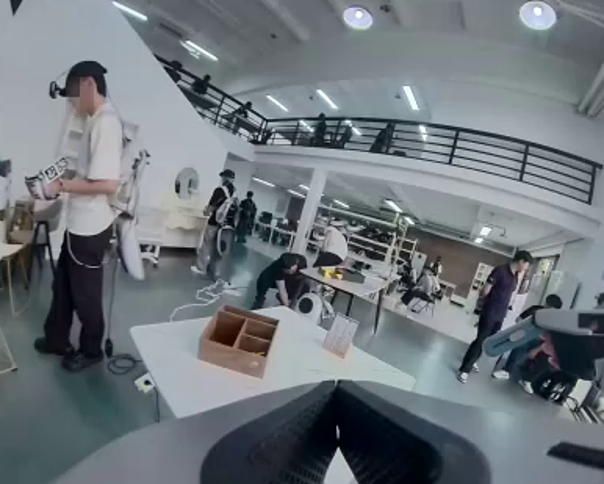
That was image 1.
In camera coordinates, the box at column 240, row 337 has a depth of 64 centimetres.
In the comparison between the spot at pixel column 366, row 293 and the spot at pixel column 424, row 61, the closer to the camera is the spot at pixel column 366, row 293.
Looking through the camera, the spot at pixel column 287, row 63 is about 618 centimetres away.
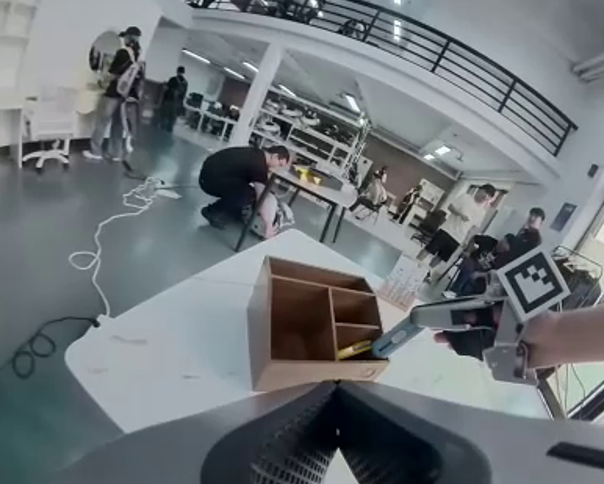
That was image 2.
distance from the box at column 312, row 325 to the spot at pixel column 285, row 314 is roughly 5 centimetres
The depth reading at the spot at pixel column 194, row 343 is 31 centimetres.
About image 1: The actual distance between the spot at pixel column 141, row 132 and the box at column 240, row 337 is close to 386 centimetres.
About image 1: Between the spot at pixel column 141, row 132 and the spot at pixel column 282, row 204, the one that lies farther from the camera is the spot at pixel column 282, row 204.
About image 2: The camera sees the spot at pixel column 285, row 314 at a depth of 36 centimetres.
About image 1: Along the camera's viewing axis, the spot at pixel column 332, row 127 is 582 centimetres out.
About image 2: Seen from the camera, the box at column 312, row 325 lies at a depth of 37 centimetres.
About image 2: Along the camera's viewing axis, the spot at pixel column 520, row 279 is 19 centimetres out.
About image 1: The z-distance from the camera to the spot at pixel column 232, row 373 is 59 centimetres.
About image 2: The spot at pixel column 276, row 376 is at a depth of 27 centimetres.
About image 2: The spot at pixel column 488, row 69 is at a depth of 280 centimetres.
